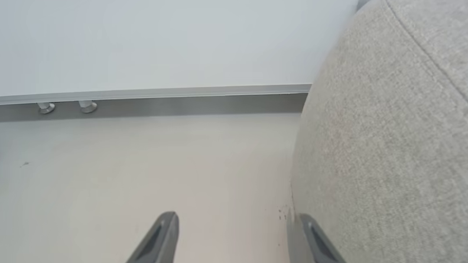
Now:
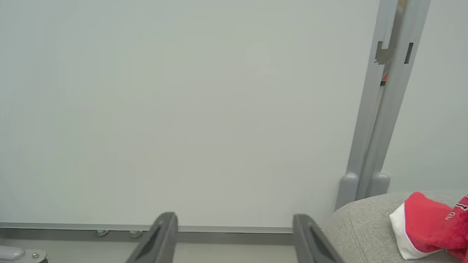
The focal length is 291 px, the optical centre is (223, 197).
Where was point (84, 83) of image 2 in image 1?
out of view
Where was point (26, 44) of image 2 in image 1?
out of view
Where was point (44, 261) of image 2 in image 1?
out of view
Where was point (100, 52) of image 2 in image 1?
out of view
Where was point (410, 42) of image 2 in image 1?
out of view
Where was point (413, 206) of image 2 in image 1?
out of view
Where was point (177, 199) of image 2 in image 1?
[127, 49]
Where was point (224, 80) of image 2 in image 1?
out of view
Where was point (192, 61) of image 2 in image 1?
out of view
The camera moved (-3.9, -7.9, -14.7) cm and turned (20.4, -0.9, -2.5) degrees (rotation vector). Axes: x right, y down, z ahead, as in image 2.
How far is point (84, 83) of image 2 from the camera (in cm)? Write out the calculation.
Same point in image 1: out of view, so can't triangulate
Estimated depth ≈ 57.6 cm
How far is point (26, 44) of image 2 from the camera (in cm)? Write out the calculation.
Same point in image 1: out of view, so can't triangulate
Estimated depth ≈ 54.1 cm
